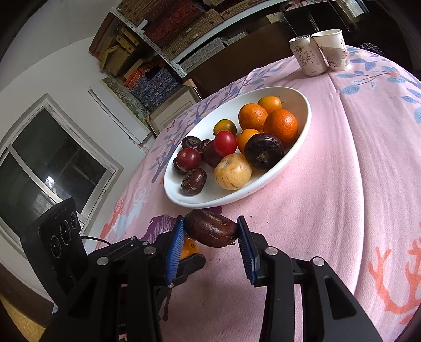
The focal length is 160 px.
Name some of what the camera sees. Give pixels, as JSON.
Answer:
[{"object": "dark brown water chestnut", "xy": [211, 230]}]

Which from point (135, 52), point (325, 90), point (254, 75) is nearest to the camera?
point (325, 90)

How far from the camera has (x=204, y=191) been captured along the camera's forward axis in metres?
0.225

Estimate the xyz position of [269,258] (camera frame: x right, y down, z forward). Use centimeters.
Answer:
(3.0, 4.0, 7.2)

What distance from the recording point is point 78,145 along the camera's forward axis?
108.7 cm

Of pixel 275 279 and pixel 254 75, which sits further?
pixel 254 75

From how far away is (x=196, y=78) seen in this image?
3.583 ft

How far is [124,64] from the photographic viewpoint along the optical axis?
110.8cm

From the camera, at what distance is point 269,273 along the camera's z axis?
6.6cm

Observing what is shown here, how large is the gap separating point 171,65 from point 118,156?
92.0 centimetres

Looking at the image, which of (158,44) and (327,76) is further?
(158,44)

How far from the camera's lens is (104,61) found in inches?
39.77

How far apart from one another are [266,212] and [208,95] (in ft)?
4.047

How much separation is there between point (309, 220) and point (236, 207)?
88mm

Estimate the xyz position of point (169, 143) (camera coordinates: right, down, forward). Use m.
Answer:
(-0.139, -0.118, 0.521)

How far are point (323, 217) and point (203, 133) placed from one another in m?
0.284

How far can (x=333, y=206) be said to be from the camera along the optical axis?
10.8cm

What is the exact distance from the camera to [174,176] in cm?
28.0
